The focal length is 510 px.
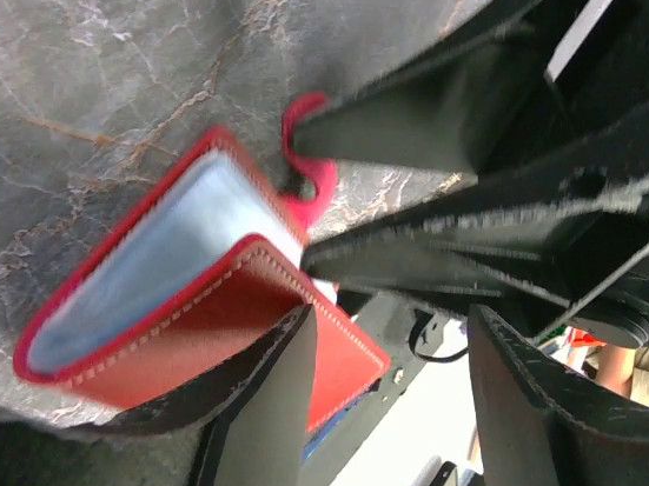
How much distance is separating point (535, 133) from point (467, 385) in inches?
14.36

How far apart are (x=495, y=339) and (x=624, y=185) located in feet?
0.148

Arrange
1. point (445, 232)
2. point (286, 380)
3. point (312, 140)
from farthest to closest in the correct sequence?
1. point (312, 140)
2. point (445, 232)
3. point (286, 380)

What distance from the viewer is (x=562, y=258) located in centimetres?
14.5

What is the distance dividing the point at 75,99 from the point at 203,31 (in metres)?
0.039

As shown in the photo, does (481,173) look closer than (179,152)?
No

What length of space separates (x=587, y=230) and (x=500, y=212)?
0.113ft

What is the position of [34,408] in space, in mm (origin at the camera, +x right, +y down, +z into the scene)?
(-78, 46, 150)

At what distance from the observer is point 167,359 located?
140 millimetres

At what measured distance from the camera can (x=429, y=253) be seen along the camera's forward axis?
140mm

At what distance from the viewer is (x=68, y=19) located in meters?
0.121

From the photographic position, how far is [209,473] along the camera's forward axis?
2.53 inches

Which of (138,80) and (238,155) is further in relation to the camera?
(238,155)

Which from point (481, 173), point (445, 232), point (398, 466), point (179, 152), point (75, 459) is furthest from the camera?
point (398, 466)

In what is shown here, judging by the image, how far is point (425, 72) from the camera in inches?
6.46

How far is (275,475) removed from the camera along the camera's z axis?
0.097 metres

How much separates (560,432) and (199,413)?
5.1 centimetres

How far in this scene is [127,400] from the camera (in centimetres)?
14.4

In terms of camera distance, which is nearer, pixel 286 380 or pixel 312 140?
pixel 286 380

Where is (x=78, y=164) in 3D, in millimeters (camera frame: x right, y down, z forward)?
(-59, -19, 135)

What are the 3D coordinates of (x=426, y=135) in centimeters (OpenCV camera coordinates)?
(3.8, -4.0, 18.6)

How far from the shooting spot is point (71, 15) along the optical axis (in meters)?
0.122

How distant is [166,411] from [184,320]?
56 millimetres
